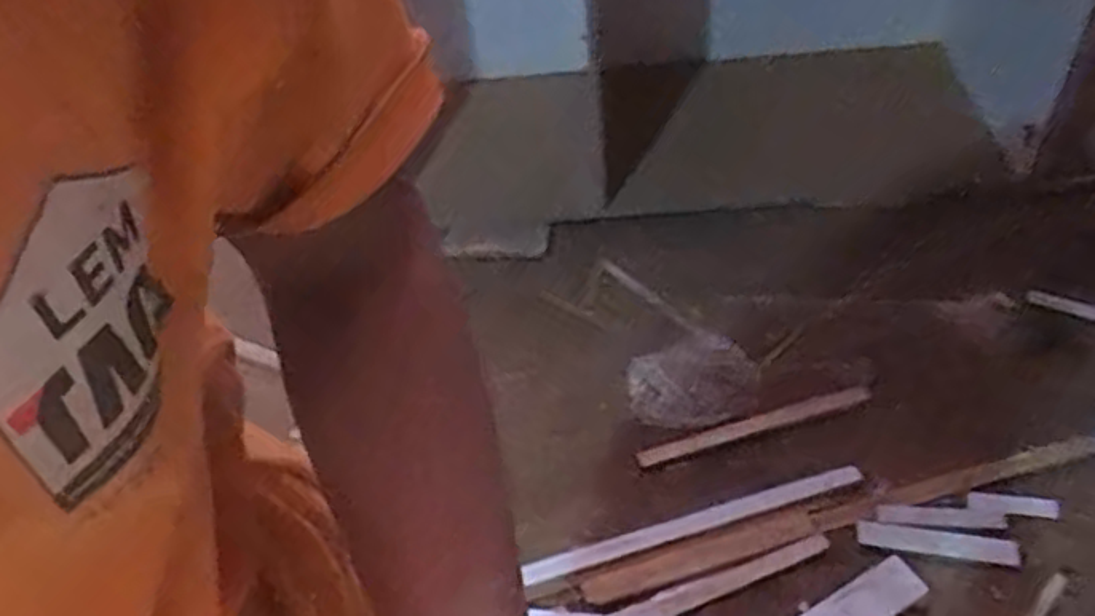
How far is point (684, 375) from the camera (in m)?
1.679
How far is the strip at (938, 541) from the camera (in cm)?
140.9
